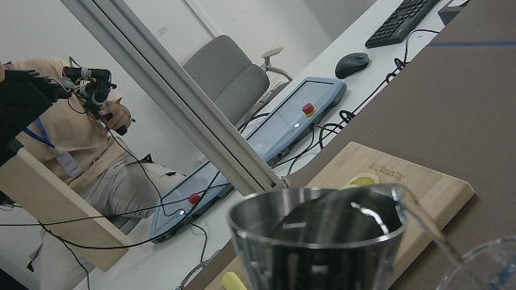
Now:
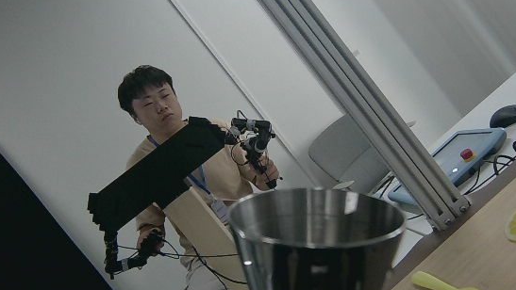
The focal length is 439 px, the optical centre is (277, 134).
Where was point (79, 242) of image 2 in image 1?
out of view
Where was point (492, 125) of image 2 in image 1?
[337, 74]
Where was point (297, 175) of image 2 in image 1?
hidden
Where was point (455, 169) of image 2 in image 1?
[297, 125]
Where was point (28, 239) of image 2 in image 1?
out of view
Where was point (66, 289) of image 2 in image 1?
out of view
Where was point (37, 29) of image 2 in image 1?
out of view
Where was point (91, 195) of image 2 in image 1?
out of view
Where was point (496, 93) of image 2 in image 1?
[348, 33]
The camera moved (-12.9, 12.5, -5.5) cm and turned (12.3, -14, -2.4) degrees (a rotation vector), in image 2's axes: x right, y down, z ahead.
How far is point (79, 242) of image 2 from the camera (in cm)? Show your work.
In image 1: out of view, so can't triangulate
Estimated depth ≈ 240.0 cm
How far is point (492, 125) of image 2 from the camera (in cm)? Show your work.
In image 1: (337, 74)
Lens distortion: small
Corrected for the turn = (337, 74) rotated by (-12.3, 14, 2.4) degrees = (453, 173)
Disparity in y = 173 − 125 = 48 px
Pixels from centre = 173 − 134 = 39 px
Depth = (focal length × move down − pixels from centre × move ahead) ÷ disparity = (439 × 12.5 − 39 × (-5.5)) ÷ 48 = (5487.5 − (-214.5)) ÷ 48 = 5702 ÷ 48 = 118.8 cm
